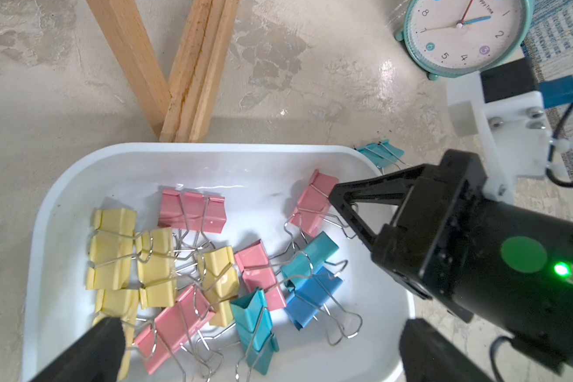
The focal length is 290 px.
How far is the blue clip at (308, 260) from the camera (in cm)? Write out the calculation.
Physical span ≈ 5.2 cm
Opposite edges: (286, 281), (331, 240)
Span in pixels = √((331 - 286)² + (281 - 240)²) = 61 px
Distance = focal length · physical span / span in pixels = 290 · 5.2 / 61 = 24.7 cm
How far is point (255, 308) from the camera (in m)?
0.219
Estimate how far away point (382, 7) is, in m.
0.394
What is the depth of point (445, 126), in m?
0.384
